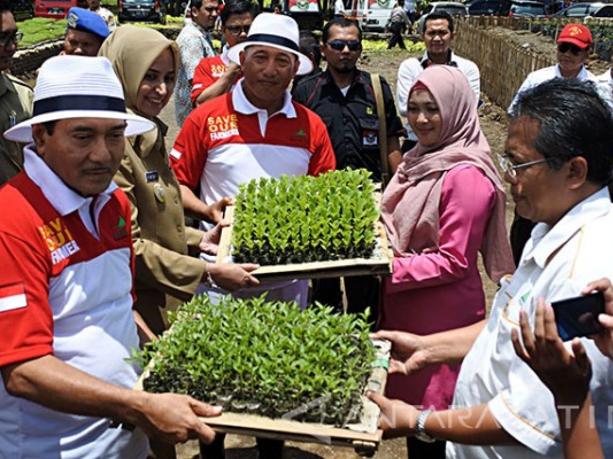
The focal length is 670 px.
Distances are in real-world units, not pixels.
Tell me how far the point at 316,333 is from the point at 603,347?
95cm

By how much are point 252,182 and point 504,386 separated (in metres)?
1.76

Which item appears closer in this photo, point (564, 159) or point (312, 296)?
point (564, 159)

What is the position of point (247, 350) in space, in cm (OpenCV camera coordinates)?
(-20, 40, 223)

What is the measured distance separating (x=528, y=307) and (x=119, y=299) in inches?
58.0

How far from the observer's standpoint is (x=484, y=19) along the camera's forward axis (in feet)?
66.1

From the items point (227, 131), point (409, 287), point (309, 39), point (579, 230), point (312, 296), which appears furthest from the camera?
point (309, 39)

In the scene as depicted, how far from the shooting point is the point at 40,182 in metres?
2.32

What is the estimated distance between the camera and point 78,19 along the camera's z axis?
472cm

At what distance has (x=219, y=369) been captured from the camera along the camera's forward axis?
7.17 ft

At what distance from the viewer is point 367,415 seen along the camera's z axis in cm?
217

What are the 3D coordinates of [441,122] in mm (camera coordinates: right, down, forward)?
(685, -543, 3400)

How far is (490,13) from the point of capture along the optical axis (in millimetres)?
28626

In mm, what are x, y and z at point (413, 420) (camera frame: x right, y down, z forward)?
(376, 668, 2344)

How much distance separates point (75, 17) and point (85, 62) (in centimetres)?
270

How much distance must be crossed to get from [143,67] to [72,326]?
5.03 ft

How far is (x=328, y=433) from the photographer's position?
6.78 ft

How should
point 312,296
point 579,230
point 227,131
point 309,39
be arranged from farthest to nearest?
point 309,39
point 312,296
point 227,131
point 579,230

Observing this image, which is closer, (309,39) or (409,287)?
(409,287)

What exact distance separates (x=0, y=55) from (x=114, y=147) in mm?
1889

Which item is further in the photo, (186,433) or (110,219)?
(110,219)

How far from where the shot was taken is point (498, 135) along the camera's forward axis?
1183 centimetres

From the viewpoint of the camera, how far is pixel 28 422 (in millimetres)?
2301
